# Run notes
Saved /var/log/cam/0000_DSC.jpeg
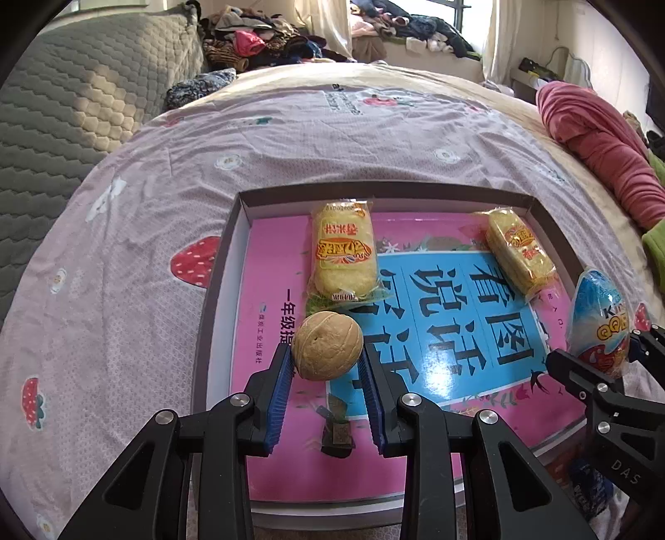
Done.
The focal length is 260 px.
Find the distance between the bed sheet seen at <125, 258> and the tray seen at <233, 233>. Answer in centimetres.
13.5 cm.
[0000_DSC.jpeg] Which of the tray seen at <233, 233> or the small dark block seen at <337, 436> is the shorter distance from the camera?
The small dark block.
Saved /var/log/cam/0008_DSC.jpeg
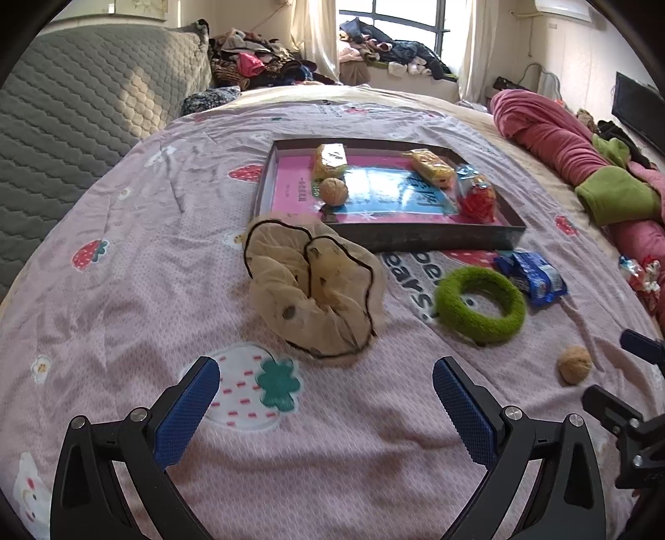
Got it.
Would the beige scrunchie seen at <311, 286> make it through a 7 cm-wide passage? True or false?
False.
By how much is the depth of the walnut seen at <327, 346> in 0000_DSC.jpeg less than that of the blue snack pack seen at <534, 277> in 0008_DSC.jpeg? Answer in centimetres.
8.0 cm.
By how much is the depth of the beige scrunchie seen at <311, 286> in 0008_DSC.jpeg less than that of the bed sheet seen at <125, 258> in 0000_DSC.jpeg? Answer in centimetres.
2.8 cm.
